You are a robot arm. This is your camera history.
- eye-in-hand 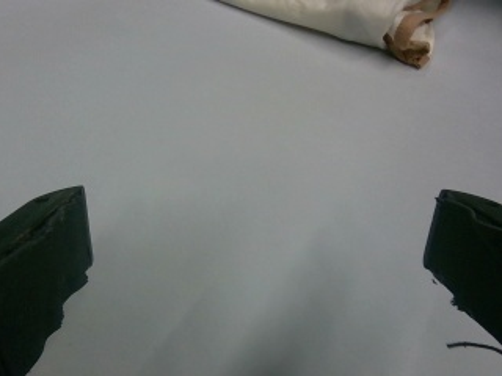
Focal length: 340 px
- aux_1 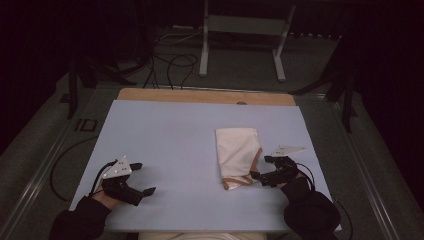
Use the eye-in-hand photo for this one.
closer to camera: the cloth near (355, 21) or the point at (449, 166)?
The point at (449, 166) is nearer.
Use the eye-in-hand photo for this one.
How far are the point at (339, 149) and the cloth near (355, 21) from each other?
Roughly 12.0 cm.
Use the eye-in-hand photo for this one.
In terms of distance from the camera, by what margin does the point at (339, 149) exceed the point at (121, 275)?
Roughly 6.2 cm.
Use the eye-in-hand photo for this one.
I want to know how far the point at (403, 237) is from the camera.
The point at (403, 237) sits about 16.9 cm away.
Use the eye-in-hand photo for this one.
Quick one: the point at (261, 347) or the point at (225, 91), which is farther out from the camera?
The point at (225, 91), by depth.
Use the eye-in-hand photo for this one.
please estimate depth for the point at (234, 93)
Somewhere near 21.8 cm.
